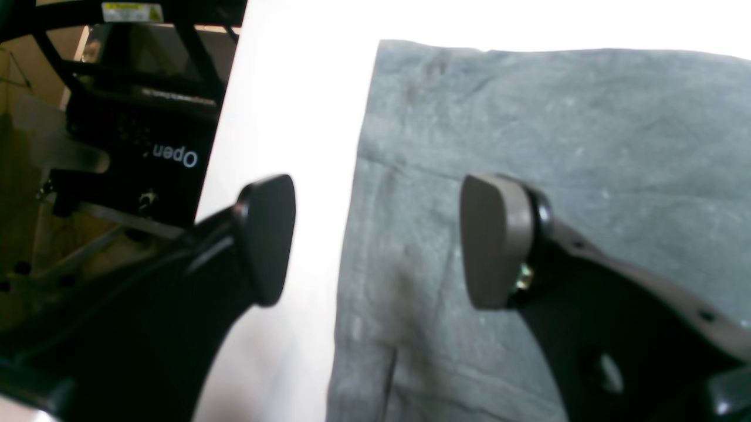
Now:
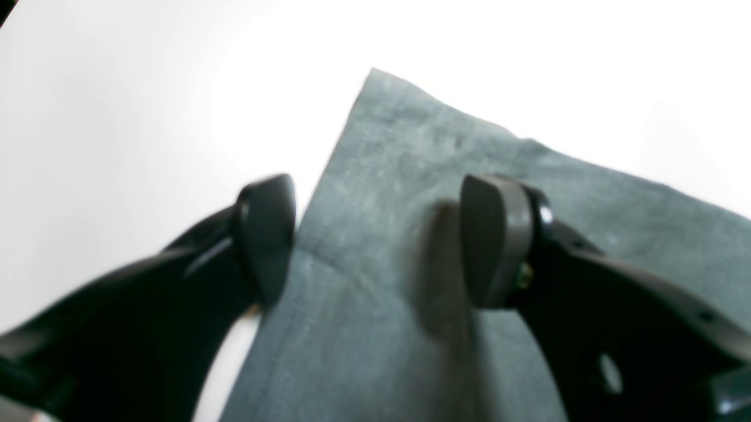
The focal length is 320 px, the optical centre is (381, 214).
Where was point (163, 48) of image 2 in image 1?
[361, 17]
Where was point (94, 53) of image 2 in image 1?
[327, 30]
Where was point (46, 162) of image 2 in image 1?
[320, 91]
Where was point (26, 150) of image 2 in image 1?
[309, 88]
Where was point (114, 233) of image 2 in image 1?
[358, 120]
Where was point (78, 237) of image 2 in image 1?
[342, 124]
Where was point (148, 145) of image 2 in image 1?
[364, 72]
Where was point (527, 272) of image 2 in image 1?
on the gripper
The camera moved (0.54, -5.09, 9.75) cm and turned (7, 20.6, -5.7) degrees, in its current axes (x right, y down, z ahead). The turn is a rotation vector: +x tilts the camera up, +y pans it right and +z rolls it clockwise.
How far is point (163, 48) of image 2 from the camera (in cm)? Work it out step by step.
Same point in image 1: (361, 17)
Lens distortion: small
Corrected for the turn = (361, 17) rotated by (-7, -20.6, 5.7) degrees = (262, 48)
Shift in x = 262 - 163 = 99 px
Pixels from centre = 262 - 381 = -119 px
Depth = (focal length * move right - pixels from centre * move ahead) / shift = (320 * 0.54 - (-119) * 9.75) / 99 = (172.8 - (-1160.25)) / 99 = 1333.05 / 99 = 13.5 cm
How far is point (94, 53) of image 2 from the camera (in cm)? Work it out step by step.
Same point in image 1: (327, 30)
Lens distortion: small
Corrected for the turn = (327, 30) rotated by (-7, -20.6, 5.7) degrees = (222, 50)
Shift in x = 222 - 94 = 128 px
Pixels from centre = 222 - 381 = -159 px
Depth = (focal length * move right - pixels from centre * move ahead) / shift = (320 * 0.54 - (-159) * 9.75) / 128 = (172.8 - (-1550.25)) / 128 = 1723.05 / 128 = 13.5 cm
